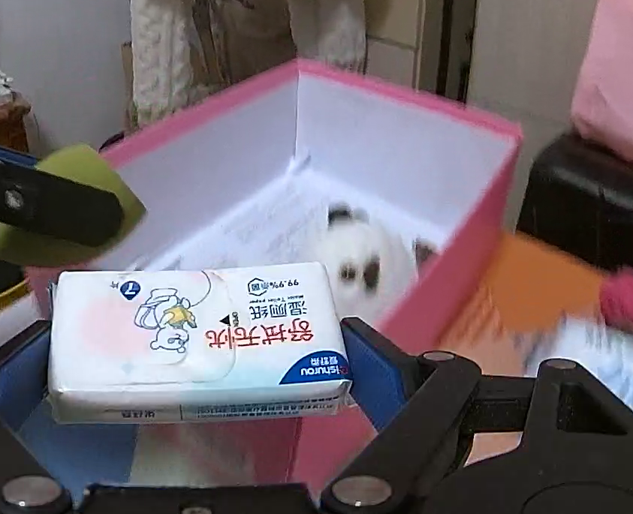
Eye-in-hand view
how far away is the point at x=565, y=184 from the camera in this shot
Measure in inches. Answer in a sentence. Along the camera's viewing axis, the point at x=565, y=184 is 33.9 inches out.
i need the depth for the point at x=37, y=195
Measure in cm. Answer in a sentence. Looking through the camera, the point at x=37, y=195 is about 13.4 centimetres away.
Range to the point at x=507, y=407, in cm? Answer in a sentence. The point at x=507, y=407 sits 9.1 centimetres from the camera.
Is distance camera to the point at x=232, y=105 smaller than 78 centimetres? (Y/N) Y
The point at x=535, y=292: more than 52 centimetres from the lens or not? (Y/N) N
